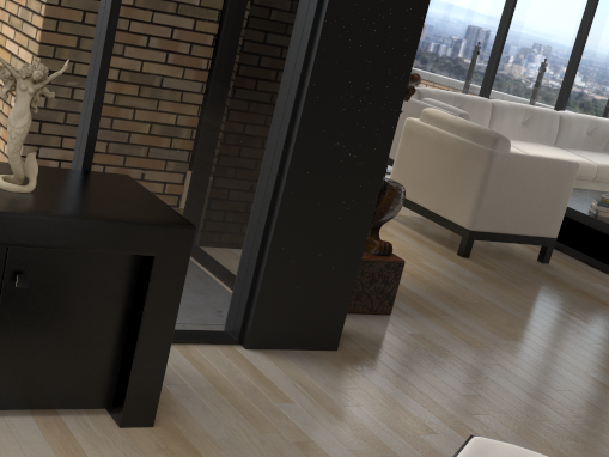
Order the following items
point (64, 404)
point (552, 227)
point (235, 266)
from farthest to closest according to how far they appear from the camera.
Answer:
point (552, 227) > point (235, 266) > point (64, 404)

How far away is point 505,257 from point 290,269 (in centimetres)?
334

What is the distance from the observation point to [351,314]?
544 centimetres

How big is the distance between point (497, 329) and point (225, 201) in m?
2.05

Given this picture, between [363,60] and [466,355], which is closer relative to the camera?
[363,60]

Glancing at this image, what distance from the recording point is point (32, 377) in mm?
3418

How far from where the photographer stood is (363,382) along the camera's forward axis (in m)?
4.54

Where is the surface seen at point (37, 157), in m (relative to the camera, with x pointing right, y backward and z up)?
(-1.00, -3.92, 0.27)

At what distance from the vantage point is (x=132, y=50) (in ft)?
13.1

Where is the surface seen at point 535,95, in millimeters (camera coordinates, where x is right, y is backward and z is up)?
(2213, -10474, 1278)

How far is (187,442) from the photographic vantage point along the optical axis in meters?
3.58

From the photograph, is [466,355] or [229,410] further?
[466,355]

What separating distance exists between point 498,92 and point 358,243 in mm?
5903

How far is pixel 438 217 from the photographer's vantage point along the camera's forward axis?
24.6 ft

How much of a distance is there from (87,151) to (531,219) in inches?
167

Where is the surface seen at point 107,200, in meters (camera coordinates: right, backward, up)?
(-0.66, -3.50, 0.09)

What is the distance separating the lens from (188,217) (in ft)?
14.2

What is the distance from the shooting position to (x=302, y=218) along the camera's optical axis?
14.8 feet

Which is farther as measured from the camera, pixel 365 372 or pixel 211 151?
pixel 365 372

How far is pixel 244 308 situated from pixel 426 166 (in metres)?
3.35

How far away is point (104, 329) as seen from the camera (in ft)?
11.5

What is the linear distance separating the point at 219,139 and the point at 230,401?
107 centimetres

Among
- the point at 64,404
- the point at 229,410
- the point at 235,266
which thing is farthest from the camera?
the point at 235,266
